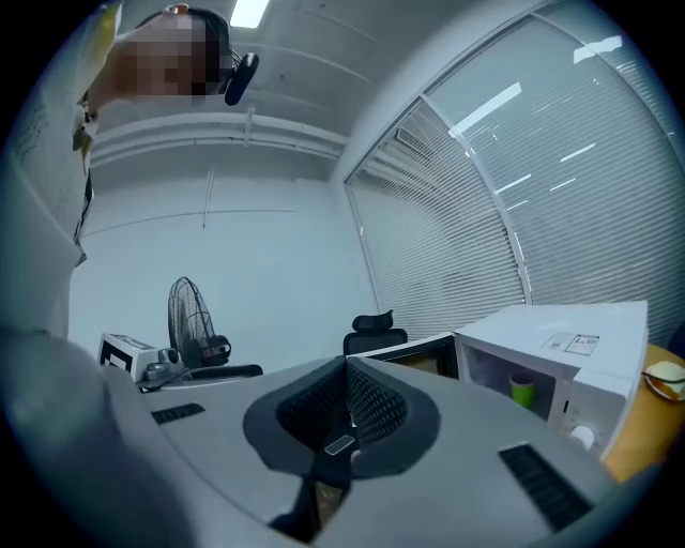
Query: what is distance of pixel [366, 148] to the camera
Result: 1.29m
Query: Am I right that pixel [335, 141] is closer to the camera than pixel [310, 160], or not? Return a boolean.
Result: True
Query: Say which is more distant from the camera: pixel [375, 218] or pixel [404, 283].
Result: Pixel [375, 218]
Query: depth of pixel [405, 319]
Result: 1.25m
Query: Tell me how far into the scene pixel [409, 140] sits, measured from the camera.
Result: 0.96m
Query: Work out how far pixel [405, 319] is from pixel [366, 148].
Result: 1.60m
